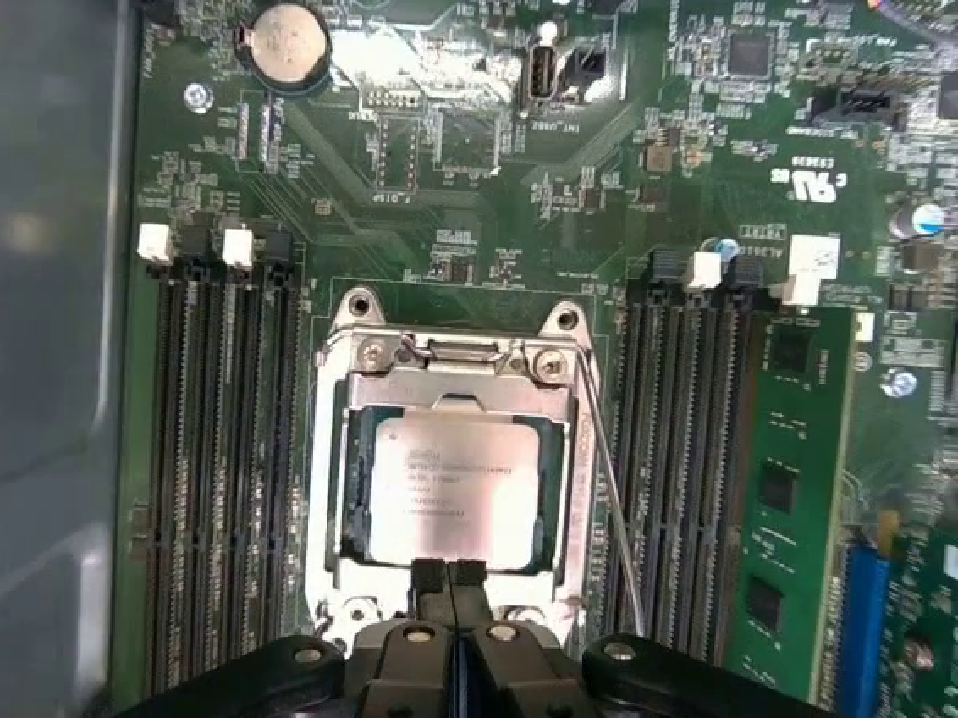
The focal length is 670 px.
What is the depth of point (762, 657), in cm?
16.6
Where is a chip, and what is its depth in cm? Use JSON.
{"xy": [748, 48], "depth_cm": 17.8}
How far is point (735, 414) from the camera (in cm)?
17.8
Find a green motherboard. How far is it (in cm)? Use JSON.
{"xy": [520, 151], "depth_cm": 17.9}
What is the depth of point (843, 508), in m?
0.184
